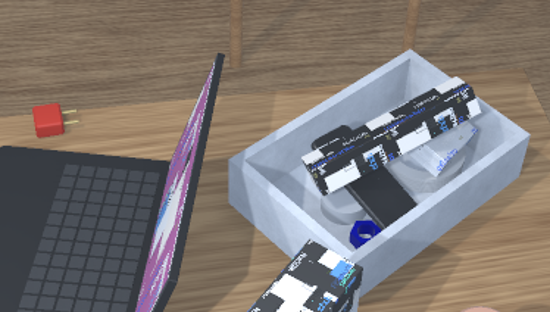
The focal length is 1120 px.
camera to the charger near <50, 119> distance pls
about 1.39 m
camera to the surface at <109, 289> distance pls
about 1.23 m
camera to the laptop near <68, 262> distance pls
about 1.25 m
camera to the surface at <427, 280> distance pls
about 1.26 m
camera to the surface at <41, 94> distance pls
about 2.42 m
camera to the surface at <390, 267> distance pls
about 1.25 m
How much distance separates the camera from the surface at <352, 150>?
about 1.26 m
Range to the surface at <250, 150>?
about 1.29 m
